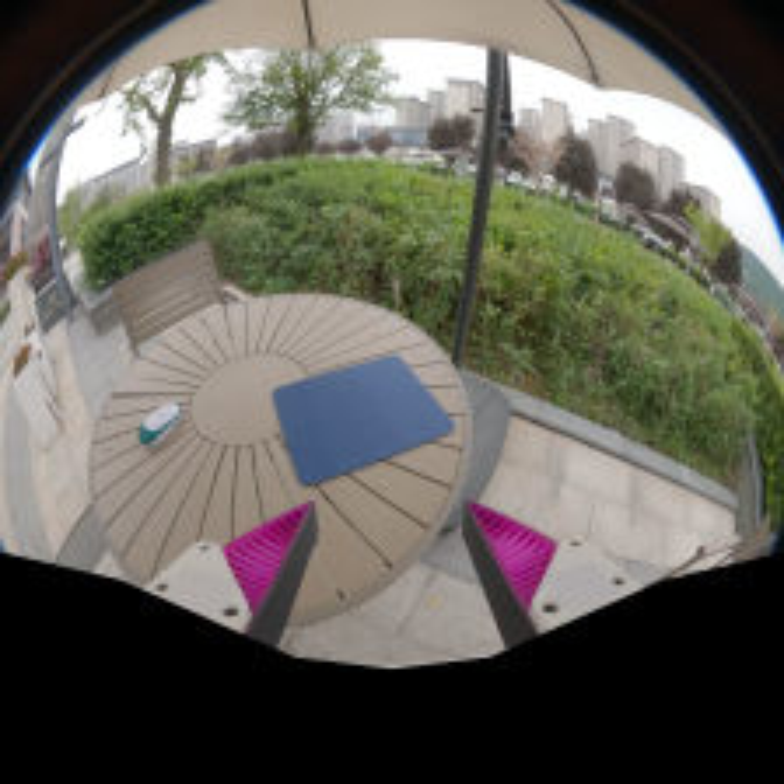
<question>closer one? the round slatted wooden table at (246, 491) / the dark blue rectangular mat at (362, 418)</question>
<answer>The round slatted wooden table</answer>
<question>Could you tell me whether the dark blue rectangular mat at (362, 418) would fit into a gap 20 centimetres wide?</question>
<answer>Nope</answer>
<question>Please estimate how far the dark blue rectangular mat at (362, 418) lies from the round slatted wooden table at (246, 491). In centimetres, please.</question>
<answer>Approximately 21.2 centimetres</answer>
